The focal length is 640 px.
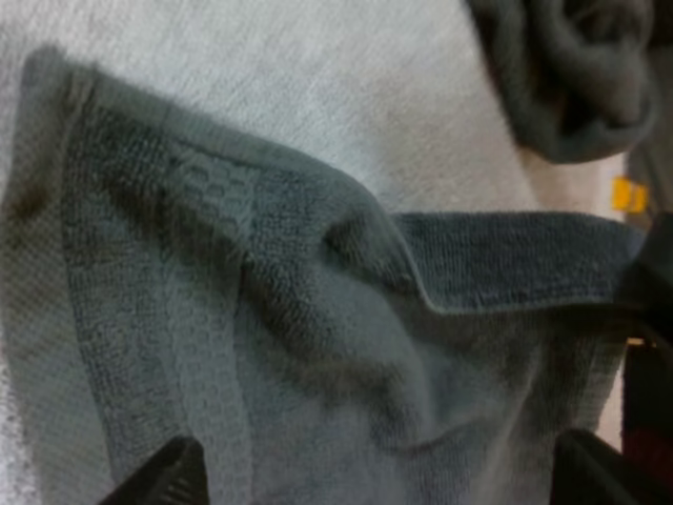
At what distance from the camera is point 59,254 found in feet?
0.57

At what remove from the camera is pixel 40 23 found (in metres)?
0.17

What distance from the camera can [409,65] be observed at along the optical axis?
0.30 m

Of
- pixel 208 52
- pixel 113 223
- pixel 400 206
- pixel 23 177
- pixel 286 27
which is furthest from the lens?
pixel 400 206

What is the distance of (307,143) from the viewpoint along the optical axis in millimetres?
249

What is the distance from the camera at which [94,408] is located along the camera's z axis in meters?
0.18

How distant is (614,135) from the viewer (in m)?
0.39

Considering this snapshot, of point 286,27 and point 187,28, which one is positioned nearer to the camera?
point 187,28

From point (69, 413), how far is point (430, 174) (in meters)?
0.21

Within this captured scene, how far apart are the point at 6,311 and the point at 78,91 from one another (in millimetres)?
61

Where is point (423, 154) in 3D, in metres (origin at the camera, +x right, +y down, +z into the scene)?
(0.036, -0.055, 0.317)

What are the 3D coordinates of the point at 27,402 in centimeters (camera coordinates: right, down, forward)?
(-8.5, 3.6, 17.0)

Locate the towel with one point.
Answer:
[262, 316]

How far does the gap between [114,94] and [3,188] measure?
1.57 inches

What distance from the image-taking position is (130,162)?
0.18 meters

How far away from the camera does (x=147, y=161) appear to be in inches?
7.37

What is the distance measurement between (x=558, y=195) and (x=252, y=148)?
317mm

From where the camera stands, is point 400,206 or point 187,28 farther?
point 400,206
